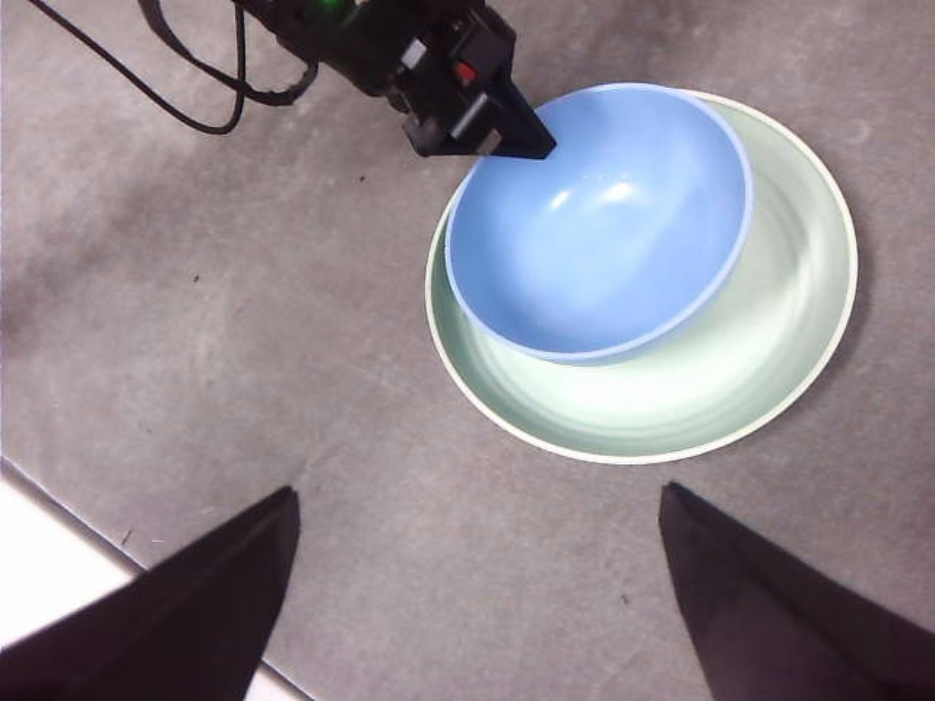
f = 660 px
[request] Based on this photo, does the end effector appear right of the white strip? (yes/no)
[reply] yes
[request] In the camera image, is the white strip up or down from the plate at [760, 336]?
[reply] down
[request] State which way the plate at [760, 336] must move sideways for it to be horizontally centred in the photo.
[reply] left
